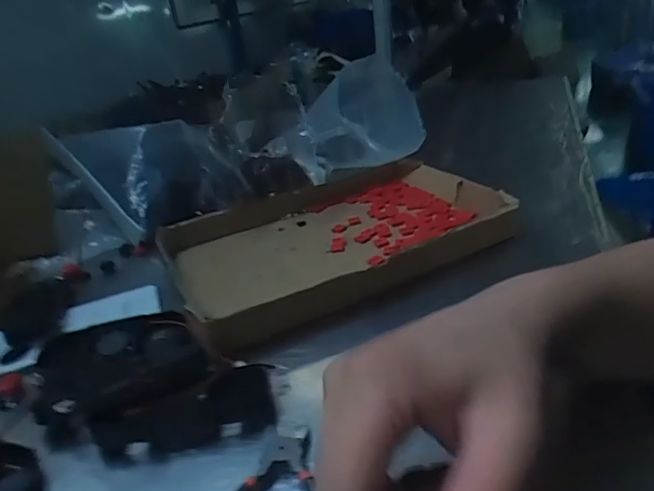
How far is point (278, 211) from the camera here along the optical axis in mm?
614

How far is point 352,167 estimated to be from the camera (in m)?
0.787

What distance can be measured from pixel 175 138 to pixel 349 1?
1.237 m

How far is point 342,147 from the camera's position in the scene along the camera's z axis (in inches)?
30.73

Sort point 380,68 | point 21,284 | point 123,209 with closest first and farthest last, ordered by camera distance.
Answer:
1. point 21,284
2. point 123,209
3. point 380,68

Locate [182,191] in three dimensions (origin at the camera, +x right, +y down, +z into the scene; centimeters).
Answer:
(-18.1, -6.7, 64.2)

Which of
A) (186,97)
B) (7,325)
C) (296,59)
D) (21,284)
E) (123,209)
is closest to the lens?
(7,325)

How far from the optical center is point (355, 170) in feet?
2.583

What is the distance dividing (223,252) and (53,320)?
165mm

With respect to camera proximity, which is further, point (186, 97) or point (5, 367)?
point (186, 97)

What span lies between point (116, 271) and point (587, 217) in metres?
0.504

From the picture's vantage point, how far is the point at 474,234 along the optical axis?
1.508ft

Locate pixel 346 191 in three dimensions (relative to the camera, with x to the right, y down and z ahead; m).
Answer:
(0.024, -0.067, 0.633)

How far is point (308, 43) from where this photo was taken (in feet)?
4.530

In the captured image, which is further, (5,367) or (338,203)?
(338,203)

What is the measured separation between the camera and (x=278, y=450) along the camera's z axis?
29.1 centimetres

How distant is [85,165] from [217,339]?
1.340 feet

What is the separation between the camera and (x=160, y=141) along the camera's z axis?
0.665m

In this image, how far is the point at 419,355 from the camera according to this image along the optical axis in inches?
7.25

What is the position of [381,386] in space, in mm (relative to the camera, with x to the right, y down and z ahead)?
(19, 49, 177)

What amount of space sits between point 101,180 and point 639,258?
577 mm

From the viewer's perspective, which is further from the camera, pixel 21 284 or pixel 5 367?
pixel 21 284

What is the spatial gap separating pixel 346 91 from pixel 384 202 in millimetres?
270
